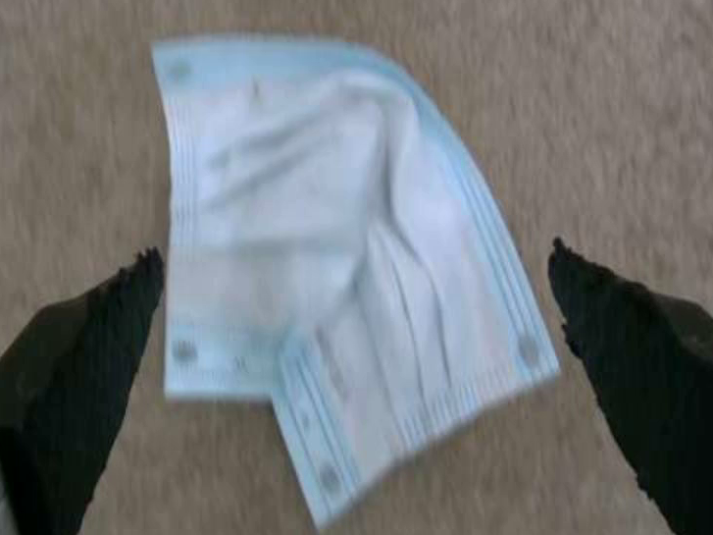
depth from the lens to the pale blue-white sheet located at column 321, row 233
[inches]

5.6

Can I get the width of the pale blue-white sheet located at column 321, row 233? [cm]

10.1

